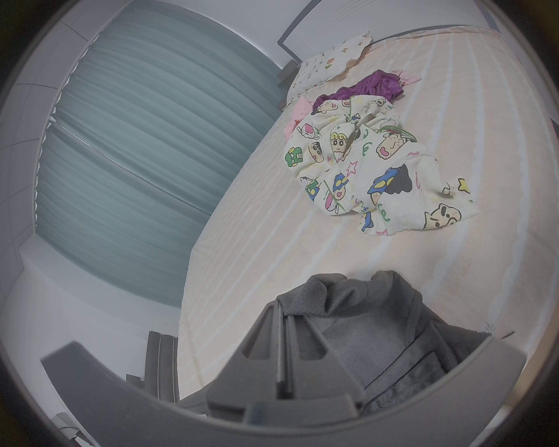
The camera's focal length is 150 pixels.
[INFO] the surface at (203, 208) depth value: 147.3cm.
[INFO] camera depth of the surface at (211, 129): 120.1cm.
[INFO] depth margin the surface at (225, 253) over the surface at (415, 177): 42.9cm.
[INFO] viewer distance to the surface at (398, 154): 14.5cm.
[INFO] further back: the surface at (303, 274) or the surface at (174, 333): The surface at (174, 333).
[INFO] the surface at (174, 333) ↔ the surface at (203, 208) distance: 177.1cm.
